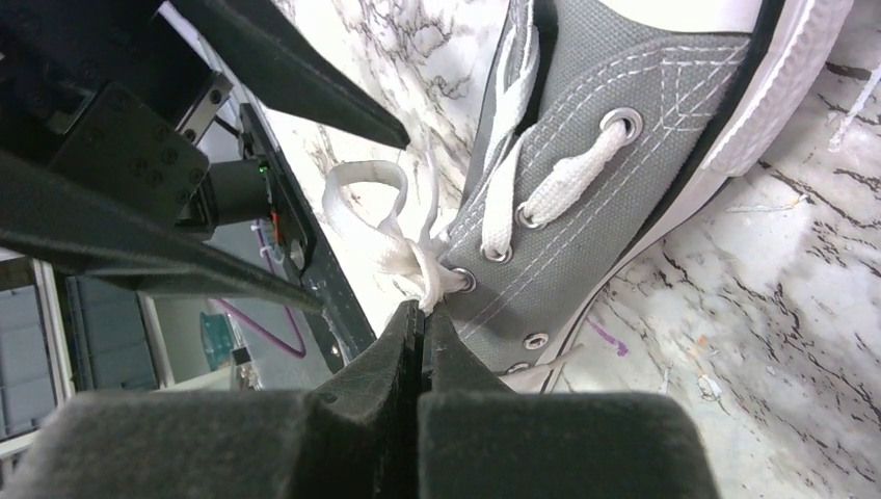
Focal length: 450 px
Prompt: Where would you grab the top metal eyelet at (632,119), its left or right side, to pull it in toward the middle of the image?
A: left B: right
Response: A

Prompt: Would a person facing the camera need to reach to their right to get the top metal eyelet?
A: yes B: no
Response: B

